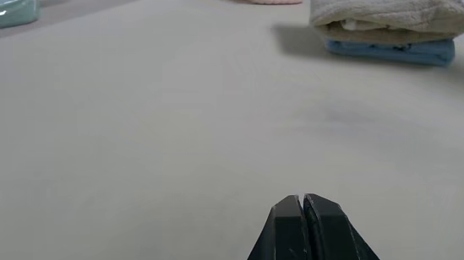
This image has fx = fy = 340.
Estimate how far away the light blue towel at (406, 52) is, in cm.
37.3
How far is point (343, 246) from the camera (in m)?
0.068
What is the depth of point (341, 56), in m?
0.378
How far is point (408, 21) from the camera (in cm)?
33.4
